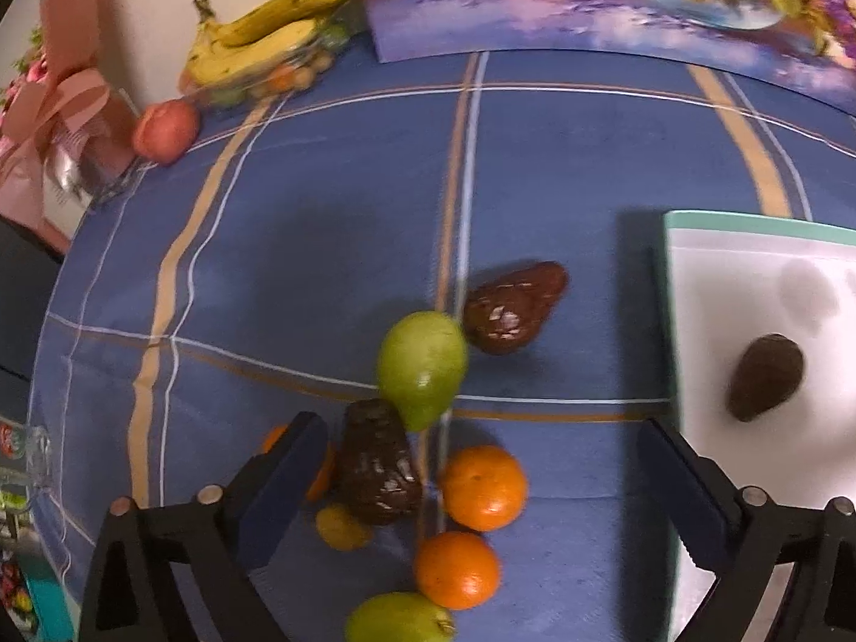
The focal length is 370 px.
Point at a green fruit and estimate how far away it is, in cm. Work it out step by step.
Position in the image: (423, 356)
Opposite edges: (384, 396), (463, 336)
Apparent size = sqrt((463 - 384)**2 + (396 - 336)**2) = 99 px
Physical size ~ 4.2 cm
Distance = focal length * physical size / apparent size = 370 * 4.2 / 99 = 15.7 cm
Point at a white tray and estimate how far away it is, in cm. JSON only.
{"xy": [798, 263], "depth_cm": 17.0}
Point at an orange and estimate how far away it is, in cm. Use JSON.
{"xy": [457, 570], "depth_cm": 11.8}
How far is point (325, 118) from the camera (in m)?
0.27
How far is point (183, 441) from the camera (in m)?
0.17
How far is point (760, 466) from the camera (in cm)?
13.4
